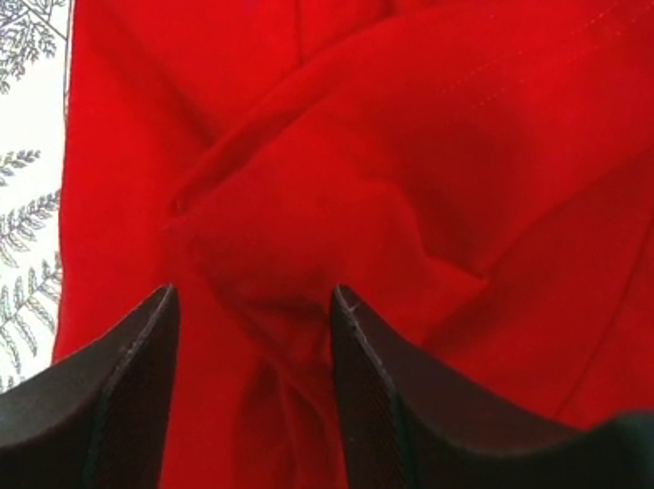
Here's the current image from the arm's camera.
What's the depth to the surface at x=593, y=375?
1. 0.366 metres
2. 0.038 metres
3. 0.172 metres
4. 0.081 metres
3. 0.172 metres
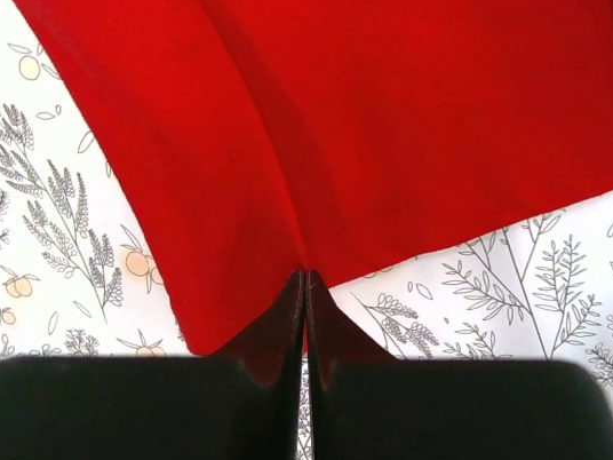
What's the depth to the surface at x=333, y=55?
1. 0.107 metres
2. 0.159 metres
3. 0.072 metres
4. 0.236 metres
2. 0.159 metres
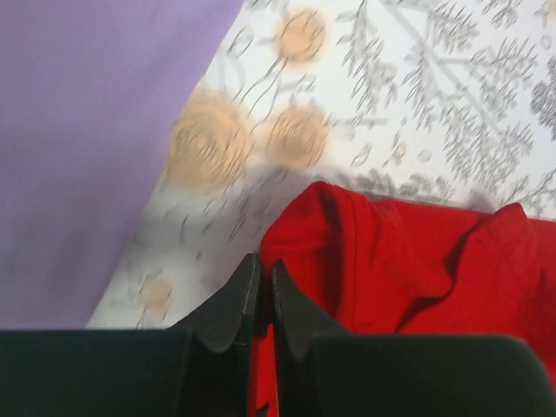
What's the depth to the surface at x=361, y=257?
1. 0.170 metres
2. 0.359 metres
1. 0.170 metres
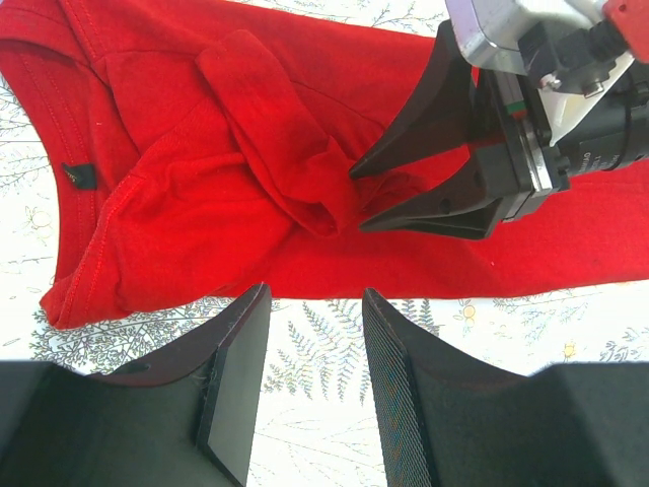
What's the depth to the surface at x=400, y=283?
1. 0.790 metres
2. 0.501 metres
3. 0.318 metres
3. 0.318 metres
